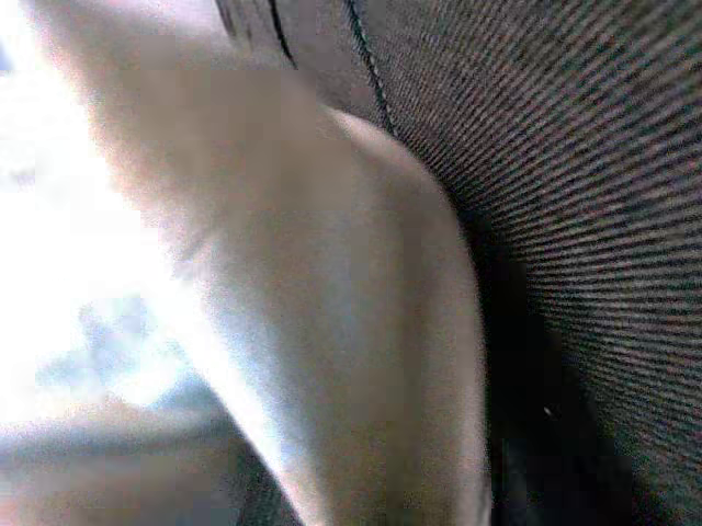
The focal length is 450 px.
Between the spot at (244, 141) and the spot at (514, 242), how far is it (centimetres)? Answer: around 5.6 centimetres
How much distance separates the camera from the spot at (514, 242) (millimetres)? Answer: around 63 millimetres
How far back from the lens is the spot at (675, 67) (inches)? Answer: around 1.8 inches
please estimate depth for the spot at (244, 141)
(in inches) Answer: around 3.5 inches
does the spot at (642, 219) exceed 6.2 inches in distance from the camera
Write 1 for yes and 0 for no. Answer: 0
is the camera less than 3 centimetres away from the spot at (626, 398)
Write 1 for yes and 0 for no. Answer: 0
